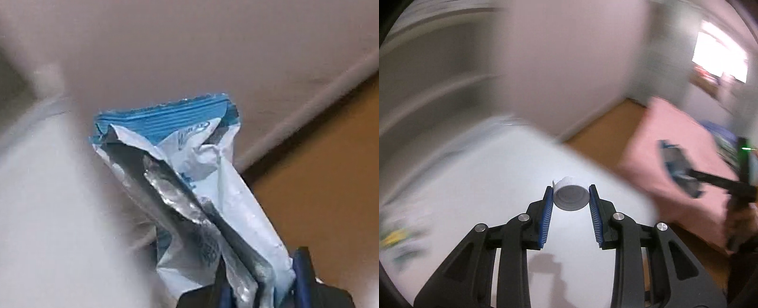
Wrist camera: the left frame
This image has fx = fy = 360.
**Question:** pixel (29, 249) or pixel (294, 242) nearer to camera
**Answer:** pixel (29, 249)

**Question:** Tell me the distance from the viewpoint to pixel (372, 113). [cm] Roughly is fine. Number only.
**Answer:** 107

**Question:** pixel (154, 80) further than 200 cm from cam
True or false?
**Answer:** false

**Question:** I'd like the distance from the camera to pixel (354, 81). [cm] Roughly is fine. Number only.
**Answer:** 108

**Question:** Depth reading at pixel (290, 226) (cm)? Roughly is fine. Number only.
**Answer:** 93

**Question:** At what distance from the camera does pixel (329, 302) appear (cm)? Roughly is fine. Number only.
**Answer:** 8

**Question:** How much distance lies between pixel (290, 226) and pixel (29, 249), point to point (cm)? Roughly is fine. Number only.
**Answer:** 77

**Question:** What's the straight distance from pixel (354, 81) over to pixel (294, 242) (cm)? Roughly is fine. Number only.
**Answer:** 57

